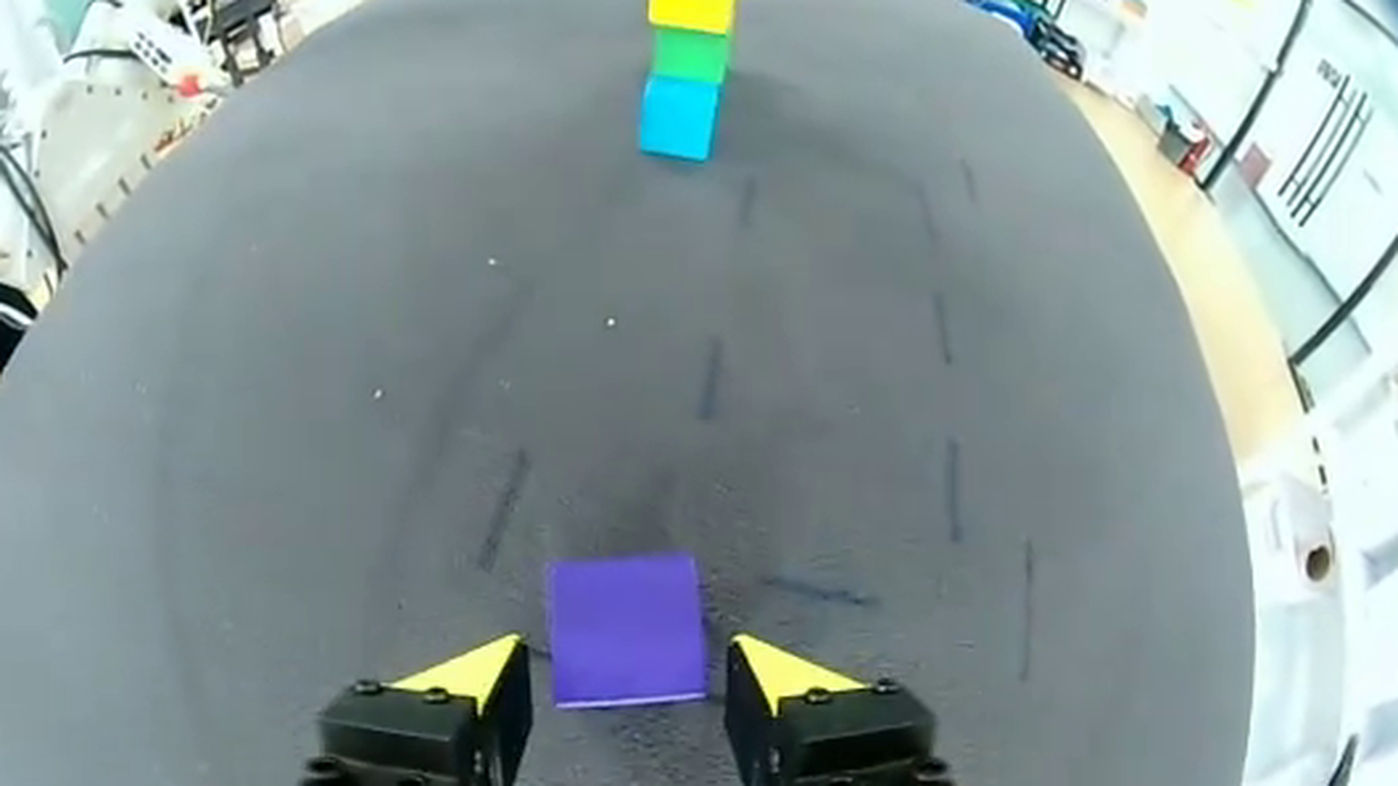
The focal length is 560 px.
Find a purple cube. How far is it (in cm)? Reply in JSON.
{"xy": [626, 626], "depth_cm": 9.8}
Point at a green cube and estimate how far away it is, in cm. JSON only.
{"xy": [687, 54], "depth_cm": 18.3}
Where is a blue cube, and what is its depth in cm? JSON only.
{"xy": [679, 106], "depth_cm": 20.2}
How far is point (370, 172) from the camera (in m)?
0.212
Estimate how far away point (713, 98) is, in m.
0.197
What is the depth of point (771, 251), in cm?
19.6
